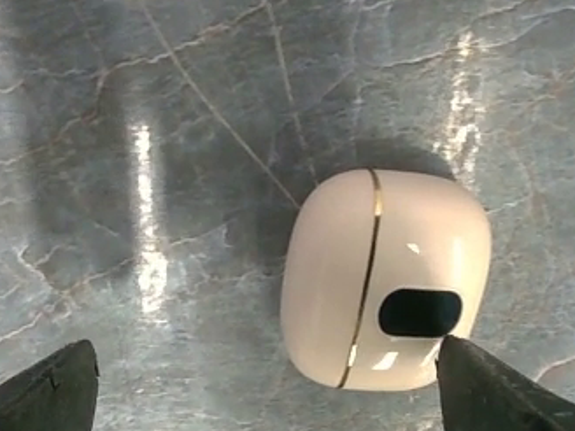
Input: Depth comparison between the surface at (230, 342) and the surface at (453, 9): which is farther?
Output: surface at (230, 342)
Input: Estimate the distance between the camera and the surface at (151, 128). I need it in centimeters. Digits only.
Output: 15.3
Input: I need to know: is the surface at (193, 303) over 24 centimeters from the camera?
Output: No.
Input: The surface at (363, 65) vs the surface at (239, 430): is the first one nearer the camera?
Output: Yes.
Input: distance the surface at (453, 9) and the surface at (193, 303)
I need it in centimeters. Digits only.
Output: 9.0
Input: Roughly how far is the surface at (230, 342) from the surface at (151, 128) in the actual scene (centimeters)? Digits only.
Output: 5.9
